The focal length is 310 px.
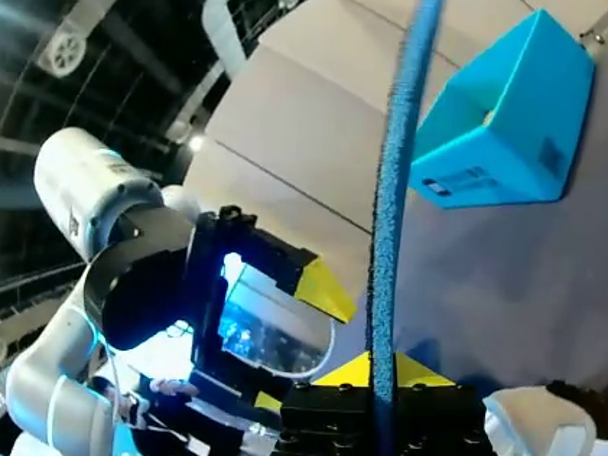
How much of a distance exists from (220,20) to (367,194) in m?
5.063

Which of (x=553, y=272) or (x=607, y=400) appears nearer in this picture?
(x=607, y=400)

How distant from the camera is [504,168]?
0.314m

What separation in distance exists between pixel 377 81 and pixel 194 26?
15.606 feet

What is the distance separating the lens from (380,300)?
0.075 m

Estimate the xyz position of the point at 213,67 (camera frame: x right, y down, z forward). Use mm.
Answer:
(-2060, -3235, 5468)

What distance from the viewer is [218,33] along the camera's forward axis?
4.858 meters

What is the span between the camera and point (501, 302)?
30.4cm

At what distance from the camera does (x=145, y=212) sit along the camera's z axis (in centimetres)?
21.8

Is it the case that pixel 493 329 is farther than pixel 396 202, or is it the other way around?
pixel 493 329

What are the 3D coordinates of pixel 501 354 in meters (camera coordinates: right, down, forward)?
(0.208, 0.140, 0.258)

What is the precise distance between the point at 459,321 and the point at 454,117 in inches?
19.80

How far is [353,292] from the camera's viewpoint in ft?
6.524

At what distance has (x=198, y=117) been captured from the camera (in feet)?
20.122

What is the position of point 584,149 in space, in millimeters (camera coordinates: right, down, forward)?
(355, -114, 262)

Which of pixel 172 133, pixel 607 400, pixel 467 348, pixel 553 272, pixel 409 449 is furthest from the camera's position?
pixel 172 133

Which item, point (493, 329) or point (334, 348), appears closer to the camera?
point (493, 329)

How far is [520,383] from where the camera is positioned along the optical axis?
8.35 inches

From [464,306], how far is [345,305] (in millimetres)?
298

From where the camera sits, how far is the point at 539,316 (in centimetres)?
23.4

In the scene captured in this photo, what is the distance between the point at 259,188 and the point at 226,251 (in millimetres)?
1756

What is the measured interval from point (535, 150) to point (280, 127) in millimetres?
1655

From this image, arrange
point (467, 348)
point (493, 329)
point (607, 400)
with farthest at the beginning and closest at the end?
point (467, 348)
point (493, 329)
point (607, 400)
